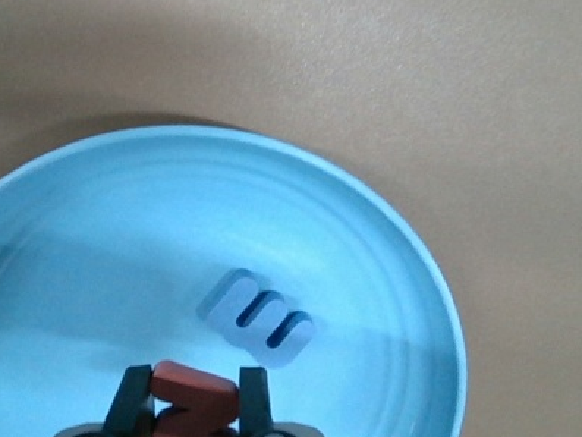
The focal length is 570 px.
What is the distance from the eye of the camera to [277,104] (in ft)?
0.630

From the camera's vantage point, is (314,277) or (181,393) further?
(314,277)

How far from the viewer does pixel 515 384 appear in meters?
0.240

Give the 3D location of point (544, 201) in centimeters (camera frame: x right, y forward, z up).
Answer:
(9.2, 21.8, 0.6)

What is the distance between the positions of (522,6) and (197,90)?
11.3 cm

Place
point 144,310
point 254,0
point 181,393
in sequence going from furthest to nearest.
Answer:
point 144,310 → point 254,0 → point 181,393

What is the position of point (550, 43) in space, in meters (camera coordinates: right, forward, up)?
(0.089, 0.200, 0.060)

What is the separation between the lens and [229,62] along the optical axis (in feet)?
0.608

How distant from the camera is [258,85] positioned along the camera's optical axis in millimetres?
189

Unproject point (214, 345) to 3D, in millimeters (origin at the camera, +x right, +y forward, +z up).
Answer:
(-28, 210, -47)

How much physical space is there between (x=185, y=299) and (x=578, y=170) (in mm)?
150

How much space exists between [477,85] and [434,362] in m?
0.099

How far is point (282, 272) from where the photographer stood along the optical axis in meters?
0.206

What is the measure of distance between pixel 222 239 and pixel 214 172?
0.083 feet

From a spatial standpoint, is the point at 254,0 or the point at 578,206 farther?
the point at 578,206

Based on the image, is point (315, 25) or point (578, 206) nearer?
point (315, 25)

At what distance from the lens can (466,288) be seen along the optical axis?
0.733 ft

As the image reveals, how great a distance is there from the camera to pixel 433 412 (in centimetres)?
21.6

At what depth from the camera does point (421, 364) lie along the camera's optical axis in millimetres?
216

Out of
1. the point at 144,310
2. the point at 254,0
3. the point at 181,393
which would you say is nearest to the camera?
the point at 181,393

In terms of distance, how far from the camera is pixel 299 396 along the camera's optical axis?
222 millimetres

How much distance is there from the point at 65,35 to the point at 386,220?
0.393ft

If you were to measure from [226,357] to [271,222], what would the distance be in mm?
55
